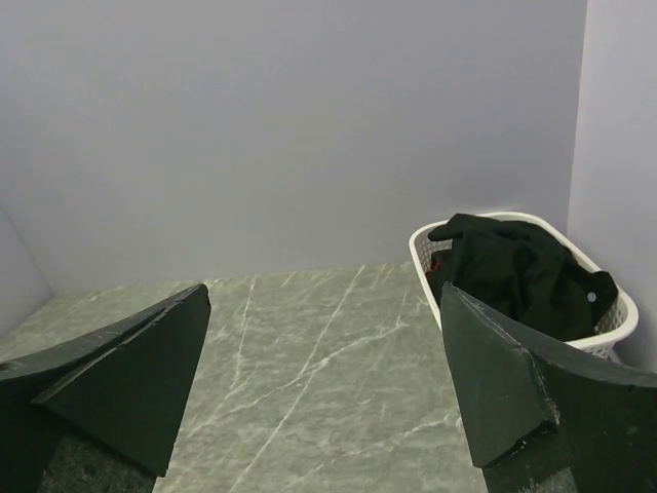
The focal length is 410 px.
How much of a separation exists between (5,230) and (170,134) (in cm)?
50.1

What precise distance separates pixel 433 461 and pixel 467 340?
16.16 inches

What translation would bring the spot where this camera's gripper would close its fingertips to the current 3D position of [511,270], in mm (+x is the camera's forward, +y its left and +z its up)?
(352, -223, -14)

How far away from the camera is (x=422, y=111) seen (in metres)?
0.690

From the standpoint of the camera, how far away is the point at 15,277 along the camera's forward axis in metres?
0.925

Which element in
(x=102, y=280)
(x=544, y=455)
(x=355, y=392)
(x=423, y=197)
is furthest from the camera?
(x=102, y=280)

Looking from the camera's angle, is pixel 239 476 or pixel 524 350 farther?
pixel 239 476

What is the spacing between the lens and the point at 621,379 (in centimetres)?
6.4

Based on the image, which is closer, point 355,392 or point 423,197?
point 355,392

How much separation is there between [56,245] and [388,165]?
2.606ft

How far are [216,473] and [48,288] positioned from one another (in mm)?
790

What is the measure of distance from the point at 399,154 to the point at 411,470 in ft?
1.655

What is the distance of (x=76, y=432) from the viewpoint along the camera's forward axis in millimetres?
76

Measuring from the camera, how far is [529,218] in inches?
28.52

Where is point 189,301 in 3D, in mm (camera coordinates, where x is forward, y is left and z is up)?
(132, 48, -19)

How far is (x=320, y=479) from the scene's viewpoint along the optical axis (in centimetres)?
46.3

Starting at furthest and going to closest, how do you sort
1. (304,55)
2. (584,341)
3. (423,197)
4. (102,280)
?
(102,280) > (423,197) > (304,55) > (584,341)

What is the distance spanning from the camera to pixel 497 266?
1.686 feet

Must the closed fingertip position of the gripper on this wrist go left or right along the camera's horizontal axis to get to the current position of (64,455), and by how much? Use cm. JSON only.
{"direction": "left", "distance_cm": 4.5}

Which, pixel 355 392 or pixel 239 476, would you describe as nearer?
pixel 239 476

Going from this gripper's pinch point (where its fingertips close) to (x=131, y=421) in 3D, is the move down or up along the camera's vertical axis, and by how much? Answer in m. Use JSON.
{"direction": "down", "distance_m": 0.024}

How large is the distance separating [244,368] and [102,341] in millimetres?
590

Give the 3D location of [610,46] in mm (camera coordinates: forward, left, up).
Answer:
(543, -372, 269)

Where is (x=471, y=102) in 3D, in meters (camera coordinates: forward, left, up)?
(0.672, -0.226, 0.238)

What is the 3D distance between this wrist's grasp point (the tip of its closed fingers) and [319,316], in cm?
58.8

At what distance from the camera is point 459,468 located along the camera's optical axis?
1.455ft

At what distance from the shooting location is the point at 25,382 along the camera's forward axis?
6.4cm
